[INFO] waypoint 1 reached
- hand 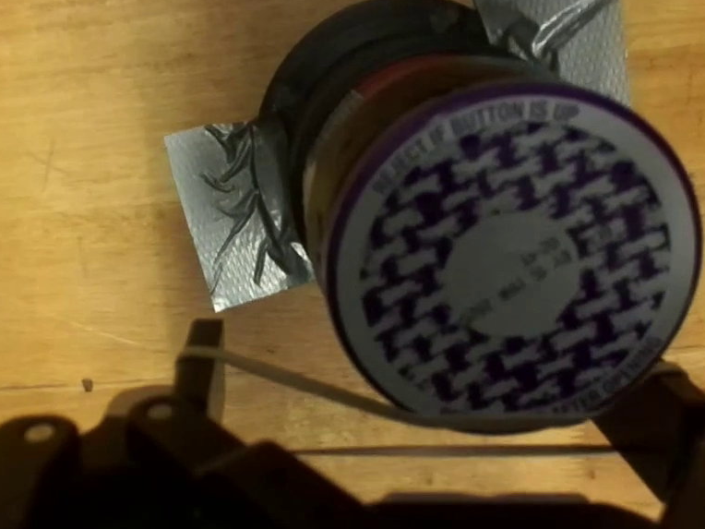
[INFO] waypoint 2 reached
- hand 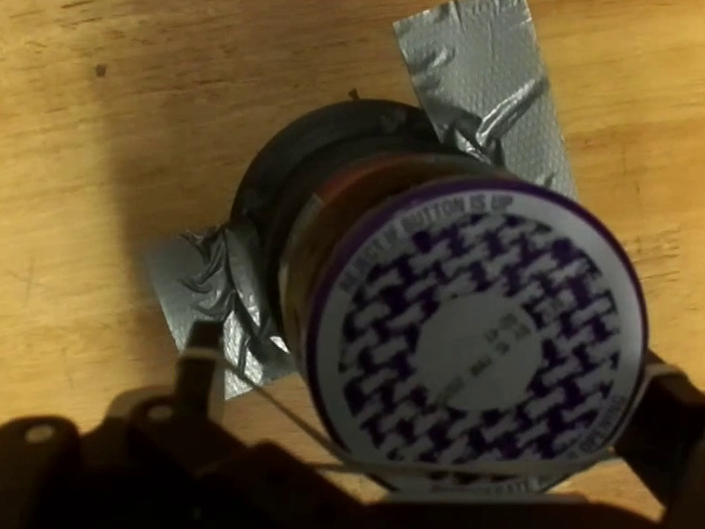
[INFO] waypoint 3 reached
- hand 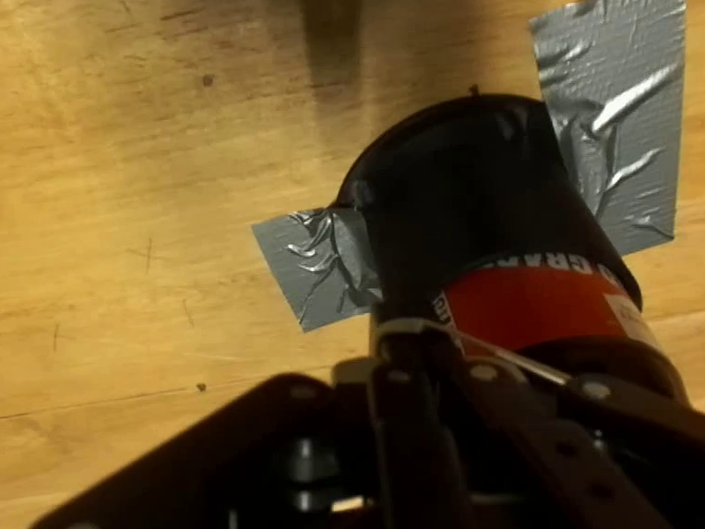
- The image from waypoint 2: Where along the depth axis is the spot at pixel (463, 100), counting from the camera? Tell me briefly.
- About 25.2 centimetres.
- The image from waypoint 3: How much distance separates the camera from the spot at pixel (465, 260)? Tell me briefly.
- It's about 21.1 centimetres away.
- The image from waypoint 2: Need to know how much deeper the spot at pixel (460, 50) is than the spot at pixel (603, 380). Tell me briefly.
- It's 10.5 centimetres deeper.
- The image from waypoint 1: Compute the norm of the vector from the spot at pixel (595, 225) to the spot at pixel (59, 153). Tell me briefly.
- Looks like 19.3 centimetres.
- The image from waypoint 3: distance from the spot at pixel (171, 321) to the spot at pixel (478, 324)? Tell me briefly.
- Roughly 16.1 centimetres in a straight line.
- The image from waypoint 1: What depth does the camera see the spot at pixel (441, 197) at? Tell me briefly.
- The camera is 11.3 centimetres from the spot at pixel (441, 197).
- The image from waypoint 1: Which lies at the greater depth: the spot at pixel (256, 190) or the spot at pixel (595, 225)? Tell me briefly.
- I think the spot at pixel (256, 190).
